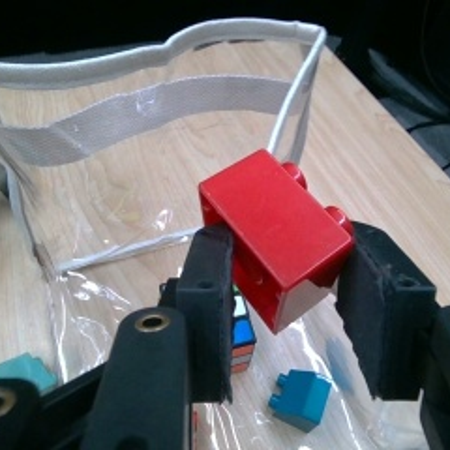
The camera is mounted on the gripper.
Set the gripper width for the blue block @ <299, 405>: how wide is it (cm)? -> 3.1 centimetres
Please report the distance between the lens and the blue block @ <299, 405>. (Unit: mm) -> 270 millimetres
